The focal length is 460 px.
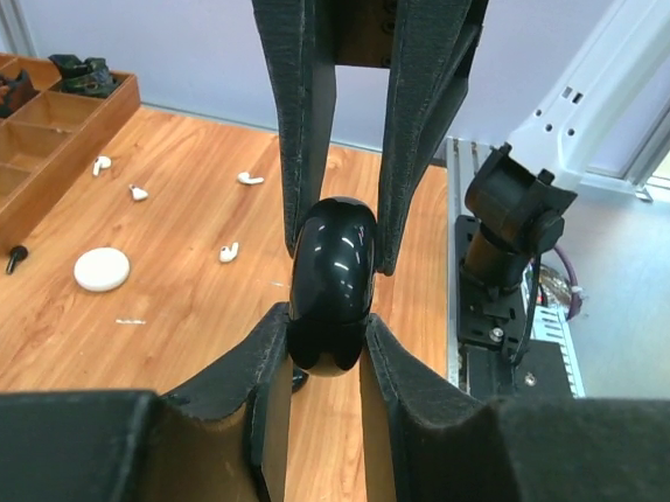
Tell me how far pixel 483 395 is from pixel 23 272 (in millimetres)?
453

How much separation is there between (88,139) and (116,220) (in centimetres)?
13.2

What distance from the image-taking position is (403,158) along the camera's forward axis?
0.384ft

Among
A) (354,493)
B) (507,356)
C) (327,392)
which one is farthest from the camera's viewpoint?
(507,356)

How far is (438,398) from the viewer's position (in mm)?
77

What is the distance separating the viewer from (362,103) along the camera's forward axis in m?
0.737

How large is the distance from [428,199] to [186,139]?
35.0cm

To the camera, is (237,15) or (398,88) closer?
(398,88)

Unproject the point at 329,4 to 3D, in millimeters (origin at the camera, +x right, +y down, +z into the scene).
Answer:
(-2, -75, 138)

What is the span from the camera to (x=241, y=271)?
0.477 meters

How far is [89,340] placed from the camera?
0.393 m

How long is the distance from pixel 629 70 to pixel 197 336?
414 mm

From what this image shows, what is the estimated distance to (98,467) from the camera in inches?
1.25

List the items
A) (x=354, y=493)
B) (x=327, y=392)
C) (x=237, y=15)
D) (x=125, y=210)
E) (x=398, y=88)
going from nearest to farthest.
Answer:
1. (x=398, y=88)
2. (x=354, y=493)
3. (x=327, y=392)
4. (x=125, y=210)
5. (x=237, y=15)

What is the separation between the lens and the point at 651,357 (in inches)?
18.22

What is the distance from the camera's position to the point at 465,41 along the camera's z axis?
135mm

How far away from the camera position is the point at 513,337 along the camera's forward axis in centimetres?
44.7

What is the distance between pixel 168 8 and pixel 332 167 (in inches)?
13.97

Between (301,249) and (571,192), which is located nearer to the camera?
(301,249)

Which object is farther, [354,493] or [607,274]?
[607,274]

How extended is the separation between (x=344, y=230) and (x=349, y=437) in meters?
0.290

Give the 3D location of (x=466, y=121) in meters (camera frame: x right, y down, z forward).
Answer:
(0.209, -0.205, 0.731)

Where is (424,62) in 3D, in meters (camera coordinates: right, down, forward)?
(0.021, -0.045, 0.109)
